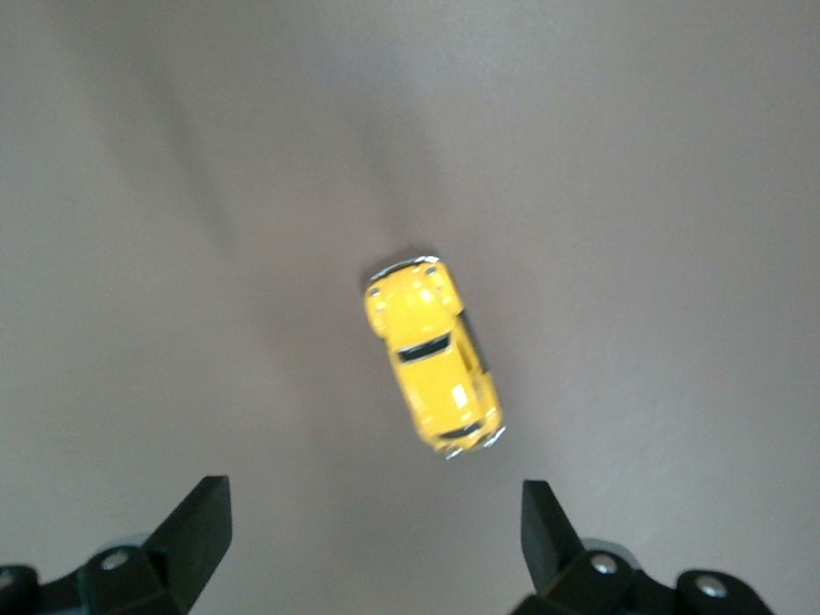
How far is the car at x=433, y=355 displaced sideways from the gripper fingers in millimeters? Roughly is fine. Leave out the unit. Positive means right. 22
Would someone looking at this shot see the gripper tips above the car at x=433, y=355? no
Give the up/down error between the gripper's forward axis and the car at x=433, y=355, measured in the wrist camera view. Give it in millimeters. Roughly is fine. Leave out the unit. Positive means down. -28
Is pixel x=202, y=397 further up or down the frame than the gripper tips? up
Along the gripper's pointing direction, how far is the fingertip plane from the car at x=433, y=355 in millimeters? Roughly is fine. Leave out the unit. 84
